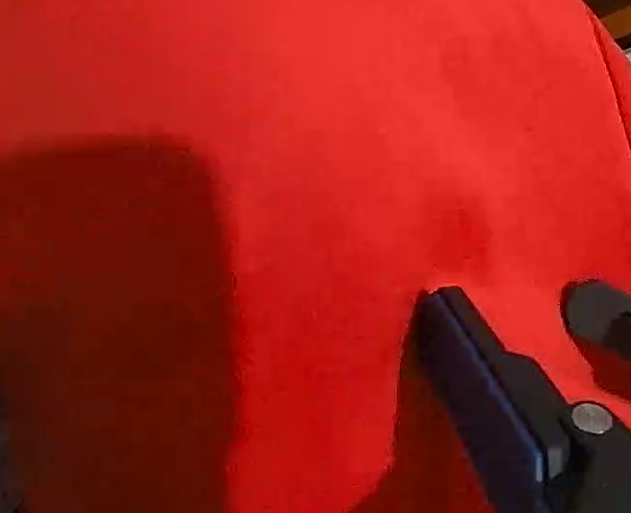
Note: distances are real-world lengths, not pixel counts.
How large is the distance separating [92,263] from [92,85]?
3.0 cm

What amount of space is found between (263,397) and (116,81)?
0.193ft

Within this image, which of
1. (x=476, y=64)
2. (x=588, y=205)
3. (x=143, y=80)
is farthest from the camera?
(x=588, y=205)

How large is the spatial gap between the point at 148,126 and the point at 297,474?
2.63 inches

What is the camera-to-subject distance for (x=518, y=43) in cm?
16.0

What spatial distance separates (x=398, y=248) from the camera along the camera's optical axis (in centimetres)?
11.7

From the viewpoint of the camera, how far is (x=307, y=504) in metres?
0.10

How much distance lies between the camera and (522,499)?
0.256ft

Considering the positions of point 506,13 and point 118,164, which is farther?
point 506,13

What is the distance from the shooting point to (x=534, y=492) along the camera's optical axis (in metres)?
0.08

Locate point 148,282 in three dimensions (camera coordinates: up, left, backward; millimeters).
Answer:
(-5, 27, -93)

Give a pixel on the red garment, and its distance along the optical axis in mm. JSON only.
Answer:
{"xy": [287, 134], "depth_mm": 101}

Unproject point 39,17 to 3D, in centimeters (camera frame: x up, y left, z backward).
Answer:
(4.1, 4.8, -9.0)

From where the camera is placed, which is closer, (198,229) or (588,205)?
(198,229)

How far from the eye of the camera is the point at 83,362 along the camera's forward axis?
94 mm

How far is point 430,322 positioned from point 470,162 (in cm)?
4.5

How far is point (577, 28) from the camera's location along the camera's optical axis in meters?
0.19

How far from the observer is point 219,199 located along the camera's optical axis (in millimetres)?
95
